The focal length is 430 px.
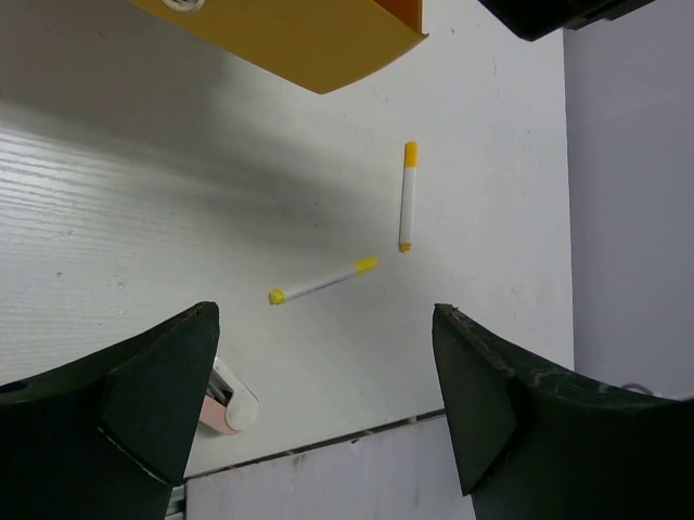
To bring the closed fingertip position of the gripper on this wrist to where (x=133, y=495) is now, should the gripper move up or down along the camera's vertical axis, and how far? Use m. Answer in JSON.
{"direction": "down", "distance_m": 0.033}

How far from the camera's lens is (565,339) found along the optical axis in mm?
765

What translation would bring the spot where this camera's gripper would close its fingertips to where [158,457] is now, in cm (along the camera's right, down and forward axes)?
(-3.8, 3.0, -4.8)

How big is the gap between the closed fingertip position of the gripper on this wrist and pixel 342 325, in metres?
0.255

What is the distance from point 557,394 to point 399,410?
406 millimetres

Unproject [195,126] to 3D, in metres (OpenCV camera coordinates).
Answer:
(-0.106, -0.102, 0.313)

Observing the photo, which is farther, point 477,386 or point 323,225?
point 323,225

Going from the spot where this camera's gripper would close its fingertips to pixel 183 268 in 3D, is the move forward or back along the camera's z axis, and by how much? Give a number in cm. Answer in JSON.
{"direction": "forward", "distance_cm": 15.3}

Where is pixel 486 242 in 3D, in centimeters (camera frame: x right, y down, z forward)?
(20.3, -3.0, 58.7)

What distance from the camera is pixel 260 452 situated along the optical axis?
13.28 inches

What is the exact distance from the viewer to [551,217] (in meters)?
0.739

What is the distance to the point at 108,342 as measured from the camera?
0.881 feet

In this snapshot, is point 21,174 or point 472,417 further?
point 21,174

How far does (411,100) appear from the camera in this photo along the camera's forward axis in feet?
1.599

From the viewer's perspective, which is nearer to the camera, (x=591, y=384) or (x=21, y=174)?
(x=591, y=384)

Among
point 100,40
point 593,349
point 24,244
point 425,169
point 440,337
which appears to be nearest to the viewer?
point 440,337

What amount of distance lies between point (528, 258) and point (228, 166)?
0.521 metres

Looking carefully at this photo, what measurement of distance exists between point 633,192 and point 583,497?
2.889ft

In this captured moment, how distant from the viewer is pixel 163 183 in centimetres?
29.6

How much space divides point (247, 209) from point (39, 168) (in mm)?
139

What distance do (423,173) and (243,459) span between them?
352 mm

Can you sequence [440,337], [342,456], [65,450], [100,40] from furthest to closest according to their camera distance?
[342,456] → [100,40] → [440,337] → [65,450]

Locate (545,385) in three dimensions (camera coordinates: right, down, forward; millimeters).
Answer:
(37, 22, 76)

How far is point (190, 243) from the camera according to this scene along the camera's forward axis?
1.007ft

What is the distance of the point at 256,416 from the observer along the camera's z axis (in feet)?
1.008

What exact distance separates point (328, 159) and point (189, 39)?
0.490ft

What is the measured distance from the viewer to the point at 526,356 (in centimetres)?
9.5
